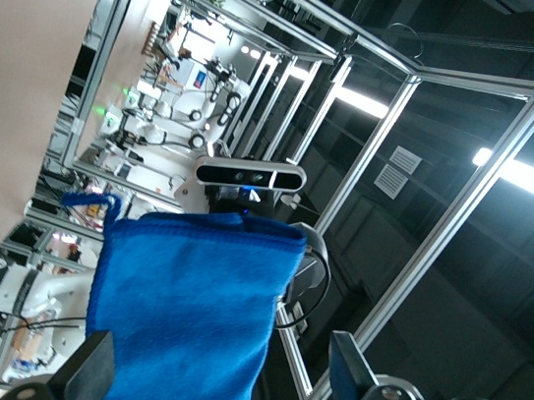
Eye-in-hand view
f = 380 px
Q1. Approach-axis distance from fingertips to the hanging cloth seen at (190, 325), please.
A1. 31 millimetres

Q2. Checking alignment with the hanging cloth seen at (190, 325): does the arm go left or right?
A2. left

